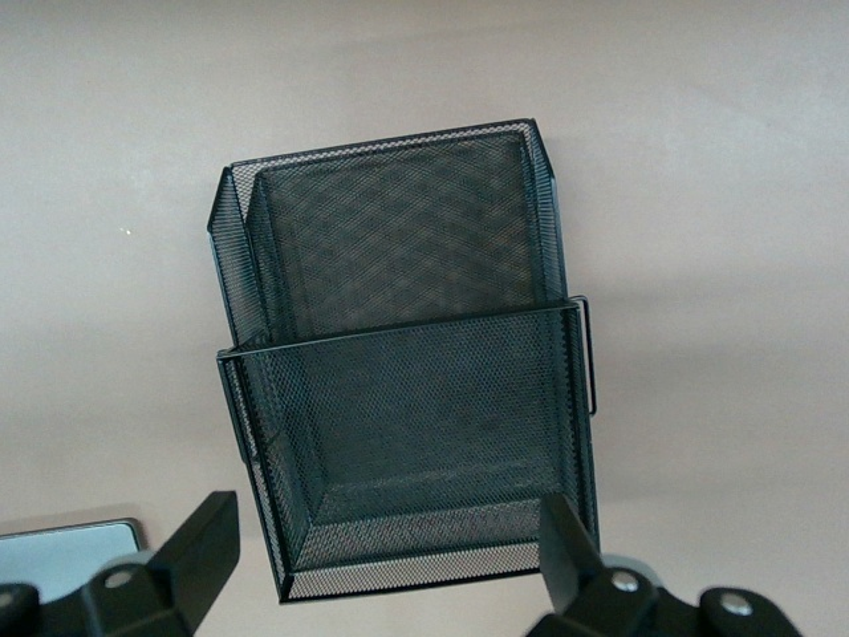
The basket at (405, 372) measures 25.3cm across.
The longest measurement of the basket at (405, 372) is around 36.7cm.
